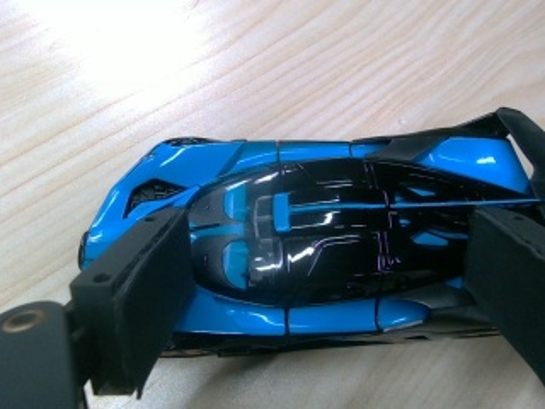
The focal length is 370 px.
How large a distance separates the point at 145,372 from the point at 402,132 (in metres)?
0.131

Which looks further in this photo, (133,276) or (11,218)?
(11,218)

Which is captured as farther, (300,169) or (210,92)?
(210,92)

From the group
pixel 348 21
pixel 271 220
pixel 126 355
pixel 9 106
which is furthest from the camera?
pixel 348 21

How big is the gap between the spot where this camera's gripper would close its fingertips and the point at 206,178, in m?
0.039

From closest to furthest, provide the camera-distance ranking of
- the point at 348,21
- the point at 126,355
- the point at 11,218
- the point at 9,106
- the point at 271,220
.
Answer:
the point at 126,355, the point at 271,220, the point at 11,218, the point at 9,106, the point at 348,21

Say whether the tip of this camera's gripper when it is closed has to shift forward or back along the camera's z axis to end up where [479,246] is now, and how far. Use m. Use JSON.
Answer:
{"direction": "back", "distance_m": 0.032}

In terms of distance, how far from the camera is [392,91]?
0.165 metres

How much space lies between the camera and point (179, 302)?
8.3cm

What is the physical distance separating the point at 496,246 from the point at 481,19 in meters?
0.170

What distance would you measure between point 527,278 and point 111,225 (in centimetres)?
10.1

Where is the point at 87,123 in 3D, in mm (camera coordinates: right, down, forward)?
(-76, -34, 157)

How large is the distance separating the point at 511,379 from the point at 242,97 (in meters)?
0.144

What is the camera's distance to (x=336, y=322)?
0.095m

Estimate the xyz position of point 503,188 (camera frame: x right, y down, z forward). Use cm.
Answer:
(7.0, -0.5, 10.8)

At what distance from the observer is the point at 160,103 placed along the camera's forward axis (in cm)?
16.2

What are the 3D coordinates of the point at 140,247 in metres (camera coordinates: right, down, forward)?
(-0.025, 0.008, 0.072)

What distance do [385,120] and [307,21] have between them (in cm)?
7.2

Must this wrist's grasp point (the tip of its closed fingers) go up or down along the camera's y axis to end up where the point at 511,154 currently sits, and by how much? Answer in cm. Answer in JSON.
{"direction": "up", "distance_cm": 2.3}

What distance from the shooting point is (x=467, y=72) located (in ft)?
0.561

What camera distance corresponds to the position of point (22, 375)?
2.04 inches

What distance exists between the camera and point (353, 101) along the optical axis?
0.532 feet

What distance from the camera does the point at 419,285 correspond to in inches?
3.79

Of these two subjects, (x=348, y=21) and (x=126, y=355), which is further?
(x=348, y=21)

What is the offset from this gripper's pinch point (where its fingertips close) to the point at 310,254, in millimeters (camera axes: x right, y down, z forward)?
(-6, 5, -18)

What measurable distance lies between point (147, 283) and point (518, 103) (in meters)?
0.175

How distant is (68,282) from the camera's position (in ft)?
0.414
